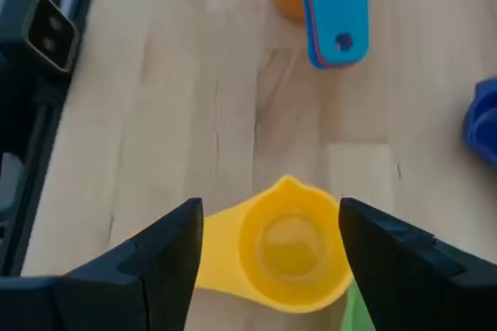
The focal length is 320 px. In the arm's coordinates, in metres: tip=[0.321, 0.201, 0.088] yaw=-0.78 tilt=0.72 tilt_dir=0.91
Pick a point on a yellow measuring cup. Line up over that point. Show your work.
Yellow measuring cup: at (293, 244)
Where the gripper would land: (279, 237)
Gap right in the picture ≈ 0.009 m
Gap up in the picture ≈ -0.004 m
Picture right, in the arm's axes = (cos(yaw), sin(yaw)) = (cos(-0.78), sin(-0.78)) = (0.711, -0.703)
Picture up, in the arm's axes = (-sin(yaw), cos(yaw)) = (0.703, 0.711)
Move = gap right × picture right + gap up × picture up = 0.009 × (0.711, -0.703) + (-0.004) × (0.703, 0.711) = (0.004, -0.009) m
Target = tip + move = (0.321, 0.201) + (0.004, -0.009) = (0.325, 0.192) m
Distance to move = √(0.004² + (-0.009)²) = 0.010 m
Lined up before the move (within 0.02 m)? 0.010 < 0.02, so yes
